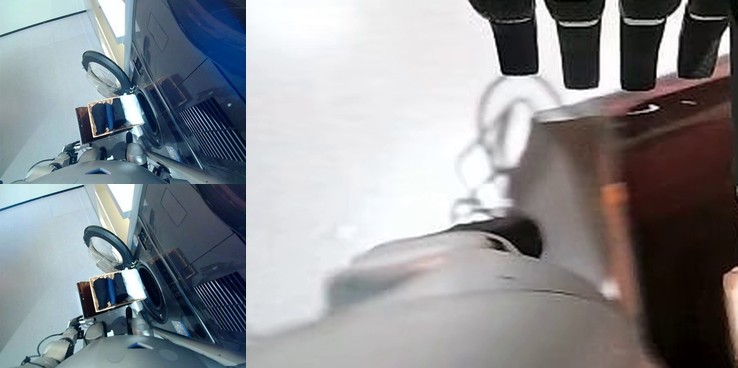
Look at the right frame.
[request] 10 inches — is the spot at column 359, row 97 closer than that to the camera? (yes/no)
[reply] No.
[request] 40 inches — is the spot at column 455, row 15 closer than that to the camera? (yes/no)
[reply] Yes.
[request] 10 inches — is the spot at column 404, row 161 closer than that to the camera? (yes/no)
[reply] No.
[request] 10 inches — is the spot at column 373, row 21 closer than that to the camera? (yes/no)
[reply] No.
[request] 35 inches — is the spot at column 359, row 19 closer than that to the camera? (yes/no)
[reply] Yes.
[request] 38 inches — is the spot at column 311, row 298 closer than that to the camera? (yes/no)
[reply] Yes.
